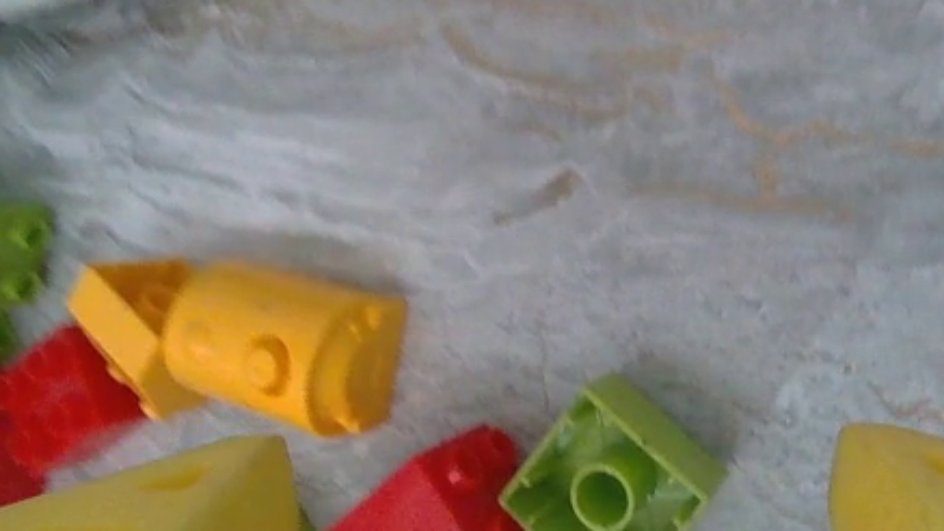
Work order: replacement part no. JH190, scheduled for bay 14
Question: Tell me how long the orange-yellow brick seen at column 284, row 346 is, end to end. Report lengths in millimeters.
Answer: 56

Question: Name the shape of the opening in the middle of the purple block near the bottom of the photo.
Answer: The block with the round opening near the bottom is lime green, not purple.

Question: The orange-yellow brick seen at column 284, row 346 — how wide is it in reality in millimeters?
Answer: 32

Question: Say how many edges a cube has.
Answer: Twelve edges

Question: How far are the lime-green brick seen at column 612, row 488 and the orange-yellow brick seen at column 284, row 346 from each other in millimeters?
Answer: 79

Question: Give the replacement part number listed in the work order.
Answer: The replacement part number is JH190.

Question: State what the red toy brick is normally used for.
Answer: Building things in play

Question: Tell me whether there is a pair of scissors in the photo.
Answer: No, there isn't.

